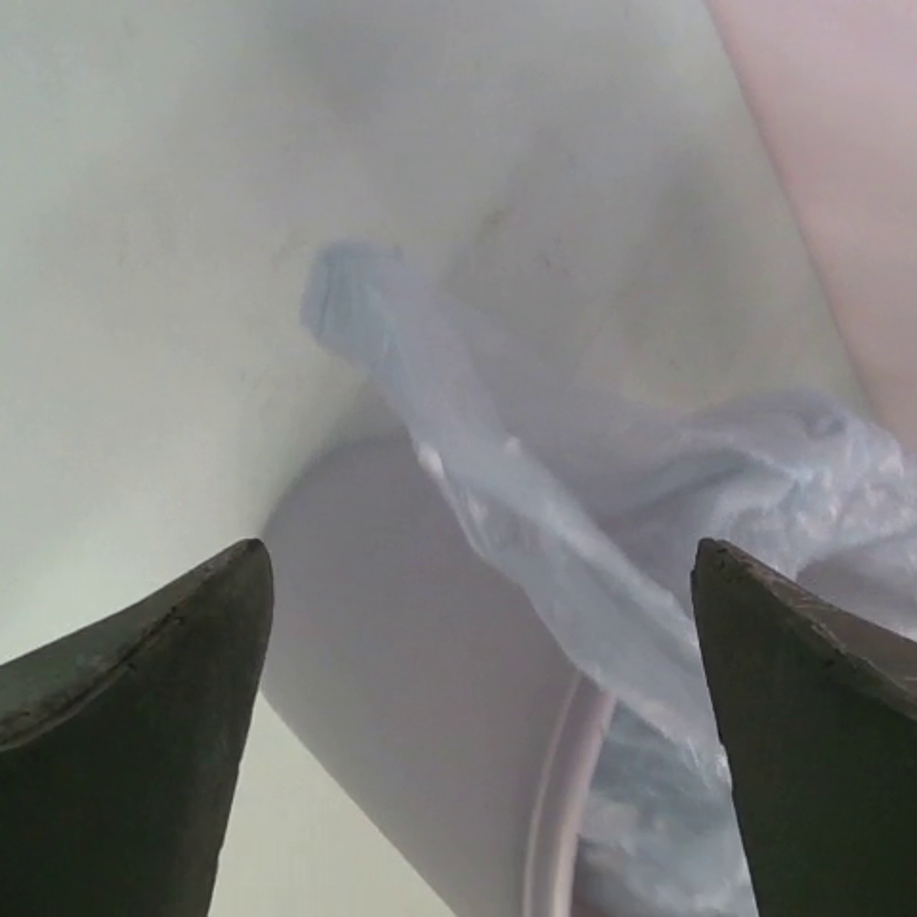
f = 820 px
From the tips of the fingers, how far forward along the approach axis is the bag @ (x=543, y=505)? Approximately 4.3 cm.
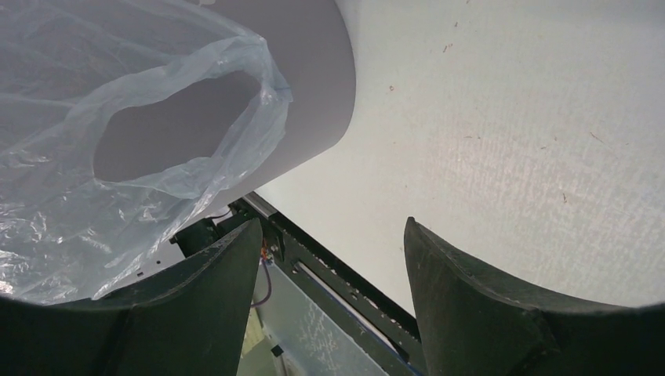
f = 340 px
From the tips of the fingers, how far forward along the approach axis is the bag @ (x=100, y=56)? Approximately 7.7 cm.
